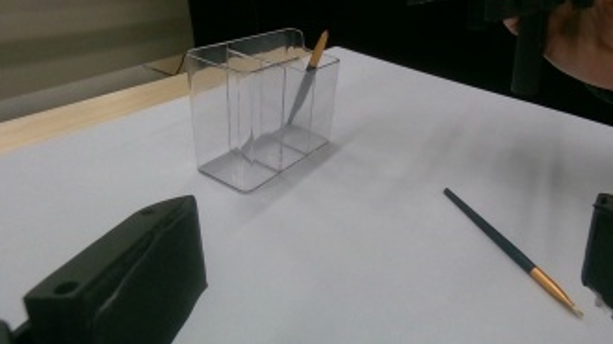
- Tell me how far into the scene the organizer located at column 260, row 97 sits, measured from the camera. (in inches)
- 11.5 inches.
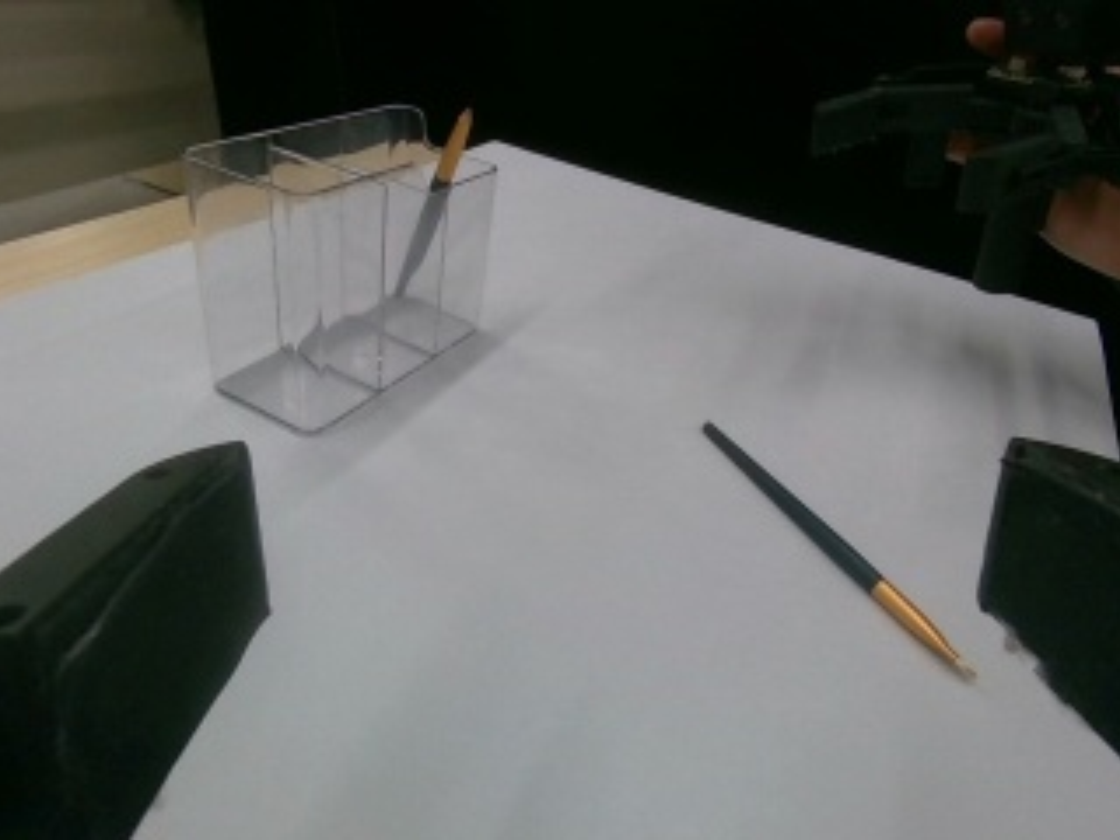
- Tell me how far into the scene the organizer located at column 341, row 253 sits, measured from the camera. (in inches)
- 10.9 inches.
